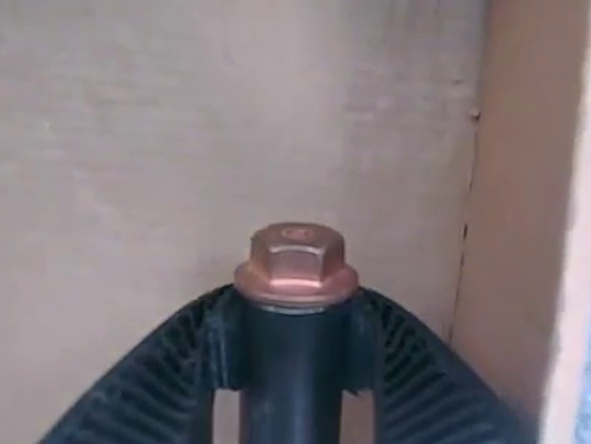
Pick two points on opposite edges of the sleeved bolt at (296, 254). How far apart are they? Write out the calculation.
Physical size ≈ 1.5 cm
Edges: (296, 223), (296, 303)
Size in pixels = 303 − 223 = 80 px
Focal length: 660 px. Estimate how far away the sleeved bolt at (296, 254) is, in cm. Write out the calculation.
Depth = focal length × physical size / size in pixels = 660 × 1.5 / 80 = 12.4 cm
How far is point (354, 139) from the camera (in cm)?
15.4
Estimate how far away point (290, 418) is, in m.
0.11
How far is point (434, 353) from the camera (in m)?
0.10
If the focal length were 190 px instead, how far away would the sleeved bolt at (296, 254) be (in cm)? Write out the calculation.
Depth = focal length × physical size / size in pixels = 190 × 1.5 / 80 = 3.6 cm
